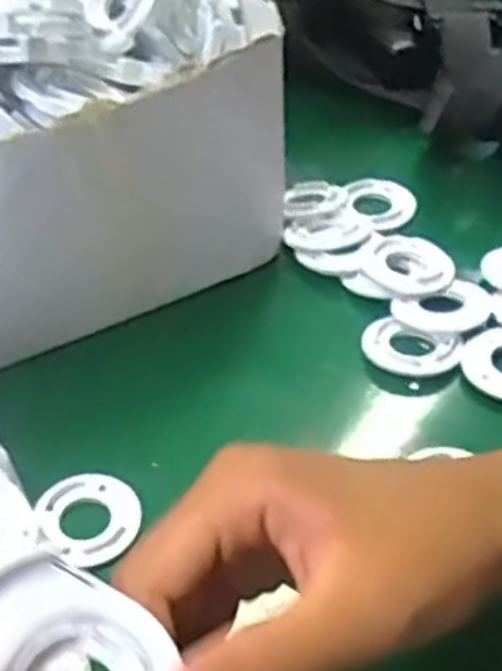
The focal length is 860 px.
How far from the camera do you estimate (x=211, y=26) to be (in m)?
0.41

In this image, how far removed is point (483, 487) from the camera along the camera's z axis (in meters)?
0.25

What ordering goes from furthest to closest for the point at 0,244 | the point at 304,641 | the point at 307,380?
the point at 307,380 > the point at 0,244 > the point at 304,641

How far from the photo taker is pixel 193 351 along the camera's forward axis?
0.41 m

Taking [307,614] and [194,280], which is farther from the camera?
[194,280]

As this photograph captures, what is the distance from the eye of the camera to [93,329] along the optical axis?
1.353ft

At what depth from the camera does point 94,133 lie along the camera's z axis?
1.117 ft

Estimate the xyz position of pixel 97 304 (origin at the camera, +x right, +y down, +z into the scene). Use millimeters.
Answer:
(-72, -15, 406)

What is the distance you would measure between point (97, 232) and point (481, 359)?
177 millimetres

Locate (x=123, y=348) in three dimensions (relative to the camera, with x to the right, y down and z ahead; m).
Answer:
(-0.061, 0.006, 0.407)

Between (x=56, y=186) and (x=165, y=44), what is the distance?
0.12m

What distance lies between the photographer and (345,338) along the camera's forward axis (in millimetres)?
411

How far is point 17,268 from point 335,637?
228 mm

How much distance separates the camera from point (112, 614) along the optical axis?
8.15 inches

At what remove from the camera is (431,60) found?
519mm

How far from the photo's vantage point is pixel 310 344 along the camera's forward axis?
0.41 m

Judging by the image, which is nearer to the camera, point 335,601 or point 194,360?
point 335,601

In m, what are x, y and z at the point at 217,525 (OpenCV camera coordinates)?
(-0.009, 0.050, 0.222)

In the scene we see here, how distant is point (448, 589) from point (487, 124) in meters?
0.36

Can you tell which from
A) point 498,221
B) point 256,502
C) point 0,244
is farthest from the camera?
point 498,221

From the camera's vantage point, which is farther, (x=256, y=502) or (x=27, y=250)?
(x=27, y=250)

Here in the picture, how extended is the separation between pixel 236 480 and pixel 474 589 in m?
0.07

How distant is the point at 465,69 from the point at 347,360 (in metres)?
0.20
